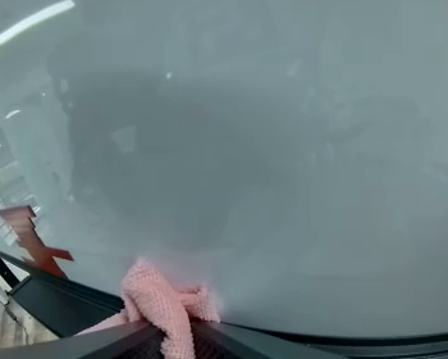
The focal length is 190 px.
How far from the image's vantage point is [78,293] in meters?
0.125

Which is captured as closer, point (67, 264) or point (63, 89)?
point (63, 89)

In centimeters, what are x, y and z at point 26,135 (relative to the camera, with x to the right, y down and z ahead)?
(-11.2, -3.4, 7.9)

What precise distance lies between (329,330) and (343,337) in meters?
0.013

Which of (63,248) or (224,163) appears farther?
(63,248)

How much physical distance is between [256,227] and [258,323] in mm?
64

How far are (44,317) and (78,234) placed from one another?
0.126 metres

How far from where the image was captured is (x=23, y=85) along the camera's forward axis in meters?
0.068

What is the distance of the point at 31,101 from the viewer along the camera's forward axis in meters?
0.071

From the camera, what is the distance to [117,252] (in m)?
0.094

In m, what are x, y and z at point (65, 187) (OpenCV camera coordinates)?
(-0.086, 0.001, 0.085)

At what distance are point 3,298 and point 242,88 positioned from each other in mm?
2379

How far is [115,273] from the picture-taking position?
0.340 ft

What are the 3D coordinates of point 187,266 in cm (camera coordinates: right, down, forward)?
(-1.9, 4.8, 9.8)

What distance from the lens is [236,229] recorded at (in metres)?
0.073

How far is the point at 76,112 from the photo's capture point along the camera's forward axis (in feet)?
0.225

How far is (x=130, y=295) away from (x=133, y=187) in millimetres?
58

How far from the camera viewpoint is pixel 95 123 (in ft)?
0.225

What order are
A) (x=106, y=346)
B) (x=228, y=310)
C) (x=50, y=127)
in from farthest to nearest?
(x=228, y=310)
(x=50, y=127)
(x=106, y=346)

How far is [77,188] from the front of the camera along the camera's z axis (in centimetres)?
8.4

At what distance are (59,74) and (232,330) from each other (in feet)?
0.474

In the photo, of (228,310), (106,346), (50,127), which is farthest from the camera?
(228,310)

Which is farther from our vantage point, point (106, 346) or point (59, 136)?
point (59, 136)
